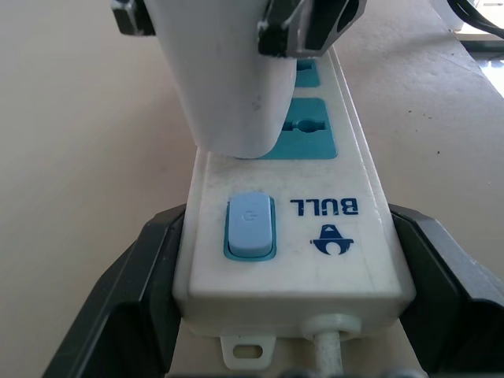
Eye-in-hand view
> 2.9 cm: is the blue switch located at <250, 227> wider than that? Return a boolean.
False
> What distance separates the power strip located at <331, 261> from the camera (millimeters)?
I'd estimate 75 mm.
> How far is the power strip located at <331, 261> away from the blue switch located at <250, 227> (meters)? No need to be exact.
Best guess: 0.02 m.
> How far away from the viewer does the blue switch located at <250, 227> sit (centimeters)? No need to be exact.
That's 8 cm.
